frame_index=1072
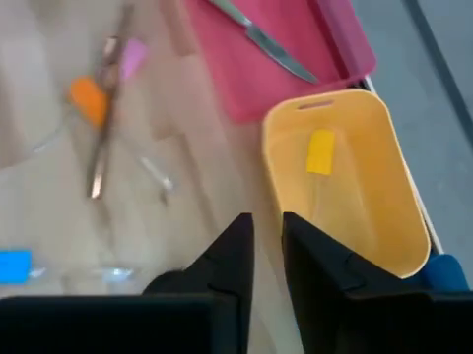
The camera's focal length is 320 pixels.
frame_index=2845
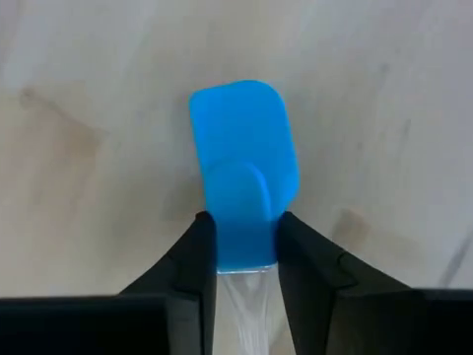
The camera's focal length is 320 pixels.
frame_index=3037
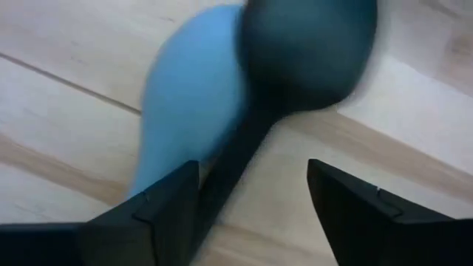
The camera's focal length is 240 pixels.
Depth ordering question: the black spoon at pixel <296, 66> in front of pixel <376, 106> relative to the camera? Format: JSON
{"answer": true}
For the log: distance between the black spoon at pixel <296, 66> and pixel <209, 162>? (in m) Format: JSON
{"answer_m": 0.057}
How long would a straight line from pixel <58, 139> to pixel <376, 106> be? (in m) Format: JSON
{"answer_m": 0.166}
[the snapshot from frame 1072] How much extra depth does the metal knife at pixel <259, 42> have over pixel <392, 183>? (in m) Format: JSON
{"answer_m": 0.063}
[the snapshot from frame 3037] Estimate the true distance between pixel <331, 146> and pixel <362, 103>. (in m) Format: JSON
{"answer_m": 0.031}
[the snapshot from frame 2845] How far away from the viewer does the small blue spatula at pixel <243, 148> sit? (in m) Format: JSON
{"answer_m": 0.102}
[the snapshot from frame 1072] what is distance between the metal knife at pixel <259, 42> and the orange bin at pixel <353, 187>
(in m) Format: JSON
{"answer_m": 0.226}
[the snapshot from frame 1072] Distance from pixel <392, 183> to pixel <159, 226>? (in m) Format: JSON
{"answer_m": 0.267}
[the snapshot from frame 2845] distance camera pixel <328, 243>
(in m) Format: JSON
{"answer_m": 0.083}
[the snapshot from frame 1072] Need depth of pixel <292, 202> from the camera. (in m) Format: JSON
{"answer_m": 0.390}
